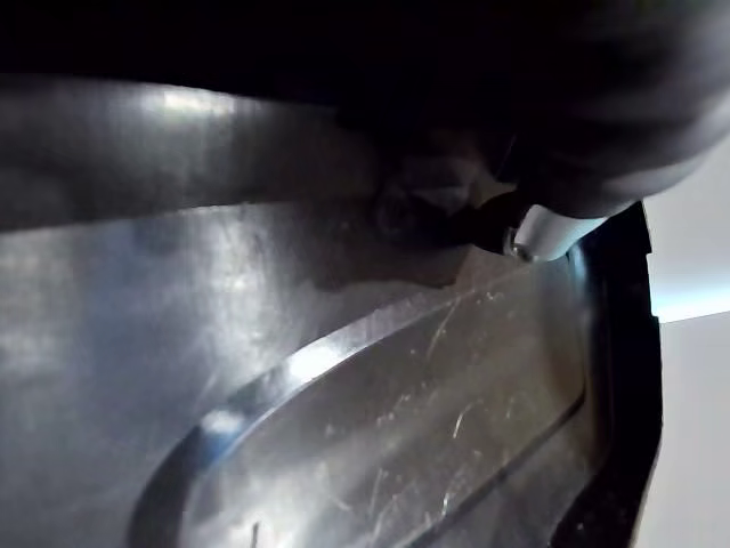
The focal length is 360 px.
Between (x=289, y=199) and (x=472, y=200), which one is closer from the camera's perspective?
(x=289, y=199)

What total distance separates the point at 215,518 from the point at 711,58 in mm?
104

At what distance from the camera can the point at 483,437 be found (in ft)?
0.420

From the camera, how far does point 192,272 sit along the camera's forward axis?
6.5cm

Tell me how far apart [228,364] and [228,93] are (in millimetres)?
50

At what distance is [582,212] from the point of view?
7.3cm

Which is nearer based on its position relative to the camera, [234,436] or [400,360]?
[234,436]

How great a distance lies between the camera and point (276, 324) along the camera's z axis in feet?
0.246

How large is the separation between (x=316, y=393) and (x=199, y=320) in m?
0.031

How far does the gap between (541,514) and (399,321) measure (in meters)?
0.118

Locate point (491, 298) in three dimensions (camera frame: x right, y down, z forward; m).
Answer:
(0.041, 0.001, 0.125)

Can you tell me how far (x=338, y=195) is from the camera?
8.2 cm

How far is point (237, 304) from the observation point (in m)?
0.070

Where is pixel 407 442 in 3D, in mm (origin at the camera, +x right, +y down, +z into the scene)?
(10, 43, 104)

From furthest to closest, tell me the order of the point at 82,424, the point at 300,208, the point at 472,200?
1. the point at 472,200
2. the point at 300,208
3. the point at 82,424

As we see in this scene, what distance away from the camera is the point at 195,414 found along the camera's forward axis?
2.60 inches

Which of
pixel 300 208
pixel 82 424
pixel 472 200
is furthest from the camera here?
pixel 472 200

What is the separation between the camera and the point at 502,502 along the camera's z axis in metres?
0.134

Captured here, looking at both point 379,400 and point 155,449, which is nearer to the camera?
point 155,449

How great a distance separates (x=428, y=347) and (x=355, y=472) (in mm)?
39

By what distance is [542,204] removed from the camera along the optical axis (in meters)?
0.078

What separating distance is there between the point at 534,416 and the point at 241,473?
0.125 m

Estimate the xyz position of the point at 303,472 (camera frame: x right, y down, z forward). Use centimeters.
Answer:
(-1.6, 4.0, 8.2)
